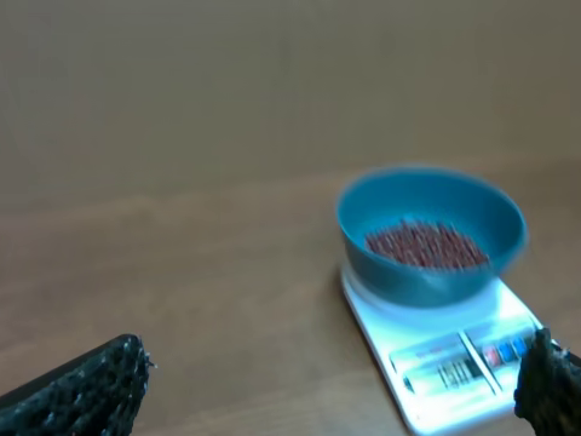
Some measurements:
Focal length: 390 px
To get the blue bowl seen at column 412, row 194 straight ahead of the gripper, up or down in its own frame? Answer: The gripper should go down.
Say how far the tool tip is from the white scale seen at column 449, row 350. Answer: It's 10.5 inches.
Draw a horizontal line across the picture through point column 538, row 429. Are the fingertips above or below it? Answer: In the picture, the fingertips are above point column 538, row 429.
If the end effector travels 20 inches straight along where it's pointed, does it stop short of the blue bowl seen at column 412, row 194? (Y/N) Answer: N
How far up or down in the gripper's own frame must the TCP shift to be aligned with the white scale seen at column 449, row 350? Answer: Go 6.9 inches down.
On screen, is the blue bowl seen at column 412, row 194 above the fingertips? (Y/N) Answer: Y.
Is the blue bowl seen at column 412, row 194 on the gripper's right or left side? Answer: Going by the photo, right.
